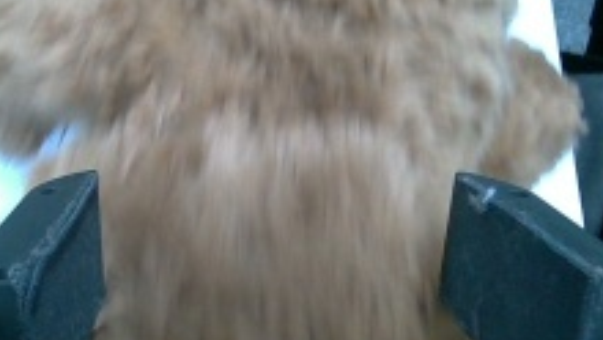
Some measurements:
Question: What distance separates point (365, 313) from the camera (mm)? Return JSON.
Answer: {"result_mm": 121}

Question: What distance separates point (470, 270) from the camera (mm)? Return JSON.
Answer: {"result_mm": 107}

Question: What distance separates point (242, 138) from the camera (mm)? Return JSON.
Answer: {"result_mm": 153}

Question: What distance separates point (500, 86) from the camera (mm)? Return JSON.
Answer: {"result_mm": 182}

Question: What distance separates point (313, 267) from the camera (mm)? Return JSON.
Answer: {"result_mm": 126}

